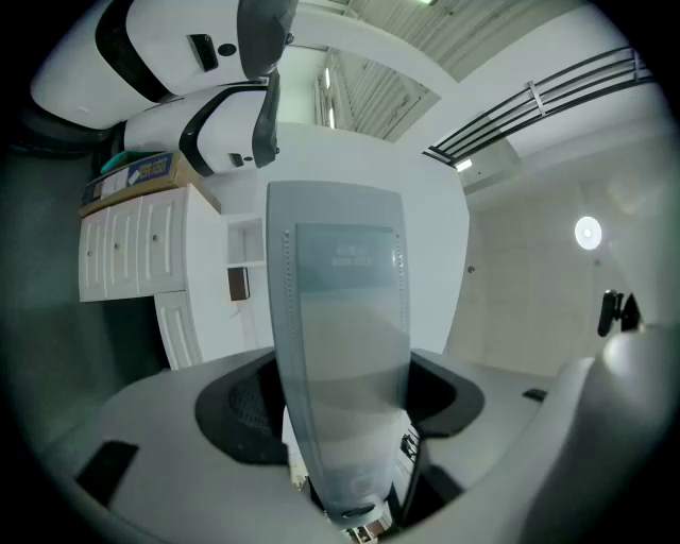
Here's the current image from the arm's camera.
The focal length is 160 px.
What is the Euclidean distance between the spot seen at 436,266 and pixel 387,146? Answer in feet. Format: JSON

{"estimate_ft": 4.7}

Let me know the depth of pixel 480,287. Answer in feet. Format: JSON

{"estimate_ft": 10.2}

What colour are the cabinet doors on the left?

White.

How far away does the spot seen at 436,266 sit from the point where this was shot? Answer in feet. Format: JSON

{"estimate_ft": 5.4}

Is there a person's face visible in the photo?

No, there isn't.

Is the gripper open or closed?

The gripper looks partly open, with its jaws on either side of a grey, boxy object.

